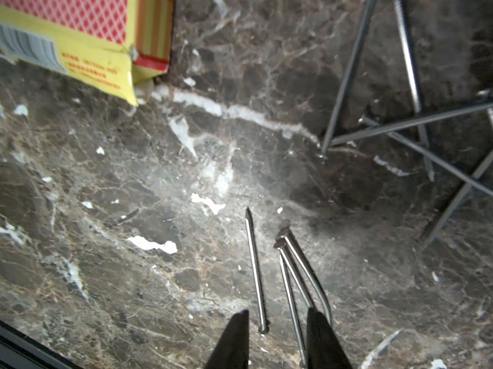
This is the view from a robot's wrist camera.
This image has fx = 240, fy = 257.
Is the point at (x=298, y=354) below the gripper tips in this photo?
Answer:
yes
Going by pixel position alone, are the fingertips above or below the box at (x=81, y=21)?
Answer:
below
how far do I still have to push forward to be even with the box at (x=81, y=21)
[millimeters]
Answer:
40 mm
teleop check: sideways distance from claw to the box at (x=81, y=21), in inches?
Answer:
left by 2.8 in
